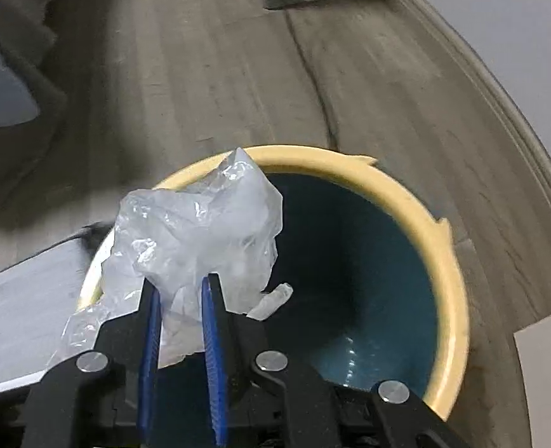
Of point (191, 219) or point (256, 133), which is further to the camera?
point (256, 133)

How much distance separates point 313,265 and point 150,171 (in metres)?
0.349

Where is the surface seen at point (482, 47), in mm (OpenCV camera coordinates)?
(362, -273, 537)

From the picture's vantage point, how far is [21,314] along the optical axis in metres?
0.278

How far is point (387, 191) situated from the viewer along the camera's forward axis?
26.2 cm

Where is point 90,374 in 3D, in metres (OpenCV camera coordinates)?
(-0.035, 0.031, 0.067)

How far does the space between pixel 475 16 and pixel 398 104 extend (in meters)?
0.211

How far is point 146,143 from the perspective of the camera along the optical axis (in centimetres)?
64.3

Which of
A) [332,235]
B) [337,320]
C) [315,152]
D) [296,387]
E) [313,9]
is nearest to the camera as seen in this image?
[296,387]

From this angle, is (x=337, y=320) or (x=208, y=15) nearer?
(x=337, y=320)

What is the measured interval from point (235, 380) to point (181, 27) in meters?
0.867

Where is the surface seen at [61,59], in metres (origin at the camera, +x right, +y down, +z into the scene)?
(-0.509, -0.406, 0.791)

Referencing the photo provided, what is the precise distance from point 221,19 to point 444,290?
764mm

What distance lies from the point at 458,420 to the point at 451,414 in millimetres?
14

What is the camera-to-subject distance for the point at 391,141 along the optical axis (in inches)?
23.47

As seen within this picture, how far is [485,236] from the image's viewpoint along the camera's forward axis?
1.687ft

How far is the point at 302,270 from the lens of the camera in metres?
0.417

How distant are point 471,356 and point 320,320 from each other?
0.222 meters

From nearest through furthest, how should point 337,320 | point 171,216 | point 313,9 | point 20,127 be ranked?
point 171,216
point 337,320
point 20,127
point 313,9

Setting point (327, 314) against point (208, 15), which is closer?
point (327, 314)

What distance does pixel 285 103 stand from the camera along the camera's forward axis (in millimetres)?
650

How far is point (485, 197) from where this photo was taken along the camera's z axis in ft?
1.769

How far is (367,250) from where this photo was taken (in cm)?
32.6
